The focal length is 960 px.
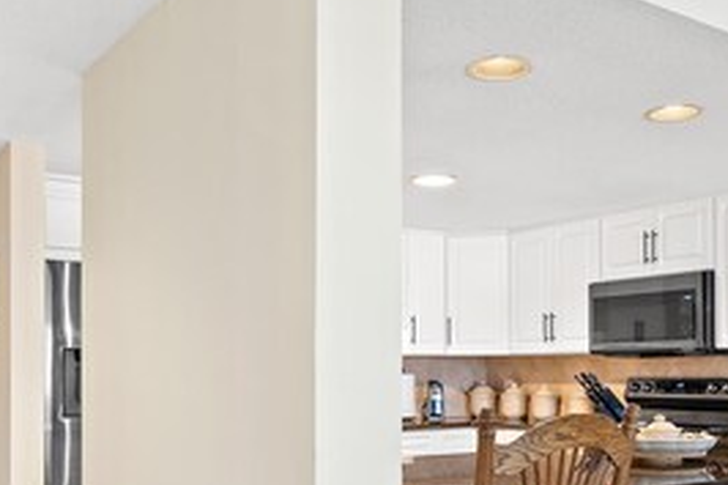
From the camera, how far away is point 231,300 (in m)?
2.03

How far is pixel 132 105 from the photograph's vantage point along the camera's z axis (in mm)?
2670

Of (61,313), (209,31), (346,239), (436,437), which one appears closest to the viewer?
(346,239)

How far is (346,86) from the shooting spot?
1.78 metres

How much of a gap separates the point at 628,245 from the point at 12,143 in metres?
3.03

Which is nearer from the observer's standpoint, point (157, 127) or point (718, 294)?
point (157, 127)

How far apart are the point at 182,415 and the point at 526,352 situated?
147 inches

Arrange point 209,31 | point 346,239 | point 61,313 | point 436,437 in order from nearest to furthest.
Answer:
point 346,239 → point 209,31 → point 61,313 → point 436,437

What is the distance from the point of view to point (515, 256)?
5.83m

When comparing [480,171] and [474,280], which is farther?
[474,280]

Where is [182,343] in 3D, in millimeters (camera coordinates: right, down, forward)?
(-427, 245, 2278)

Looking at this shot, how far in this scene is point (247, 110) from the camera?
6.60ft

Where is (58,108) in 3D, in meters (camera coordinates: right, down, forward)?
(-1.02, -0.44, 3.37)

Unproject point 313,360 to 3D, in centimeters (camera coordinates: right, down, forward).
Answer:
(-9, 21, 170)

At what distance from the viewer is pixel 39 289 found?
3.84 meters

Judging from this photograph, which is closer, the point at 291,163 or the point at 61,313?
the point at 291,163

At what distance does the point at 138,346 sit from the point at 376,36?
115cm

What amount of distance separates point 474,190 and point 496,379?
2.11 metres

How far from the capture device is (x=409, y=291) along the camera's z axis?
5804 millimetres

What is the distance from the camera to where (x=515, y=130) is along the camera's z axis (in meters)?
3.56

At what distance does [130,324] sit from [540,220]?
3.32 meters

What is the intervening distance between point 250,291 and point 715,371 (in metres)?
3.63

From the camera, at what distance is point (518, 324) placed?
18.9 ft
